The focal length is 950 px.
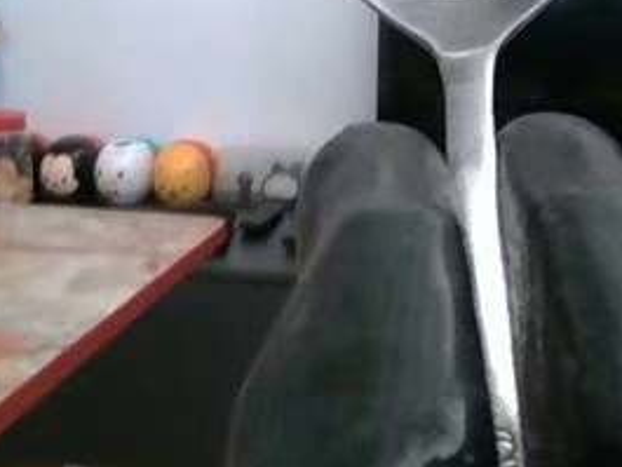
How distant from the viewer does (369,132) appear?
0.285 ft

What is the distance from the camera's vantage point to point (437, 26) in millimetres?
106

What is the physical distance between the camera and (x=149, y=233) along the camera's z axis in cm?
93.5

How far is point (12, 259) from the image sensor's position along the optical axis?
0.855 meters

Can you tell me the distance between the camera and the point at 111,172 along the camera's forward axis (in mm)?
1627

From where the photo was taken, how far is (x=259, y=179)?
5.405 feet
